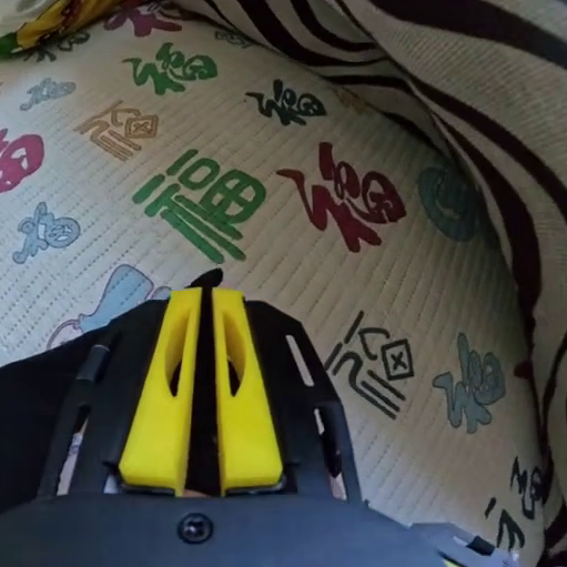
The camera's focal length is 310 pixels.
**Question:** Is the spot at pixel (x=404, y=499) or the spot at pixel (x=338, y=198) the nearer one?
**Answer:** the spot at pixel (x=404, y=499)

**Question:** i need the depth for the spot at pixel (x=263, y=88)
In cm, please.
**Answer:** 40.7 centimetres

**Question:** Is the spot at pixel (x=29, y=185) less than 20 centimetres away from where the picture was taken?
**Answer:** no

